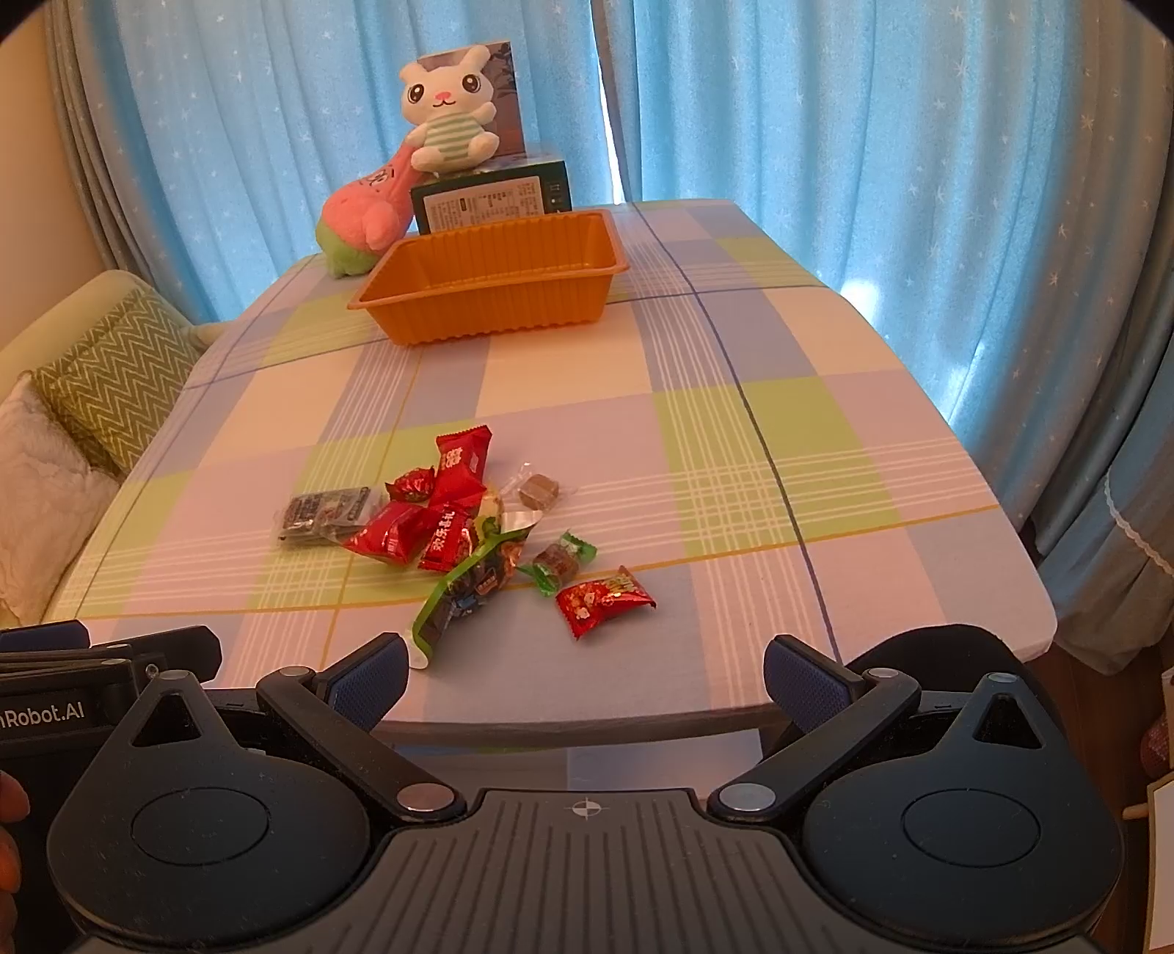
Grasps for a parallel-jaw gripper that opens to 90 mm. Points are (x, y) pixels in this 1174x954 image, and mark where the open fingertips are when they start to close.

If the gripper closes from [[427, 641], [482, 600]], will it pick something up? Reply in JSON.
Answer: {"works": false, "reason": "too_narrow"}

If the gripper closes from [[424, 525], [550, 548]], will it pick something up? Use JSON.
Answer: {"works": false, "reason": "blocked"}

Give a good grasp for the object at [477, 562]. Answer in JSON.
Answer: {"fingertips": [[447, 565], [518, 612]]}

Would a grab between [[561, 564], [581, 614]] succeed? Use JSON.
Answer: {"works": false, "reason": "finger_hits_object"}

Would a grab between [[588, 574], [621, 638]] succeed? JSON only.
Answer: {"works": true}

